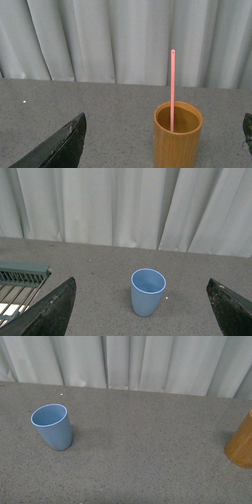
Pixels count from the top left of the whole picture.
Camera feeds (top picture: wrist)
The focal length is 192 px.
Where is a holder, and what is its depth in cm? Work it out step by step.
Pixel: (178, 142)
Endpoints: (154, 141), (199, 141)
Size in pixels = 199 − 154 = 45 px
True size ≈ 7.5 cm
Distance from the camera = focal length × true size ÷ size in pixels = 192 × 7.5 ÷ 45 = 32.0 cm
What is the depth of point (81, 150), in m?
0.093
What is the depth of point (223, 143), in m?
0.434
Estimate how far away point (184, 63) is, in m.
0.616
